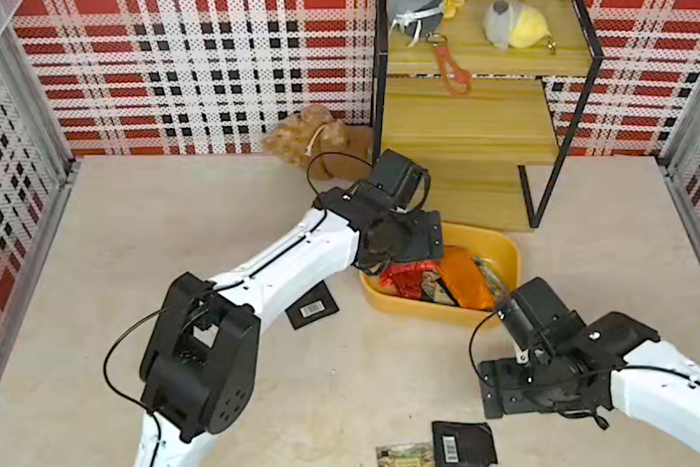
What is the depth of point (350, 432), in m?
0.907
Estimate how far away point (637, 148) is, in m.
1.259
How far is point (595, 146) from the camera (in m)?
1.269
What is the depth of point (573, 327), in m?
0.667
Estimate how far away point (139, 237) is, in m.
1.142
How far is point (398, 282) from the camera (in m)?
1.011
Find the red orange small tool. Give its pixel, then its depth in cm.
(457, 80), 86.2 cm
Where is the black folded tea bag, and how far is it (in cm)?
(464, 448), 88.2 cm
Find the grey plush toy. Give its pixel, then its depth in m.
(415, 2), 0.870 m
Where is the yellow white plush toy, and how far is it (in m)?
(508, 25), 0.866 m
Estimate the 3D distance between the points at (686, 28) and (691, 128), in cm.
20.1
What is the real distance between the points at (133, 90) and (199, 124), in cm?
13.6
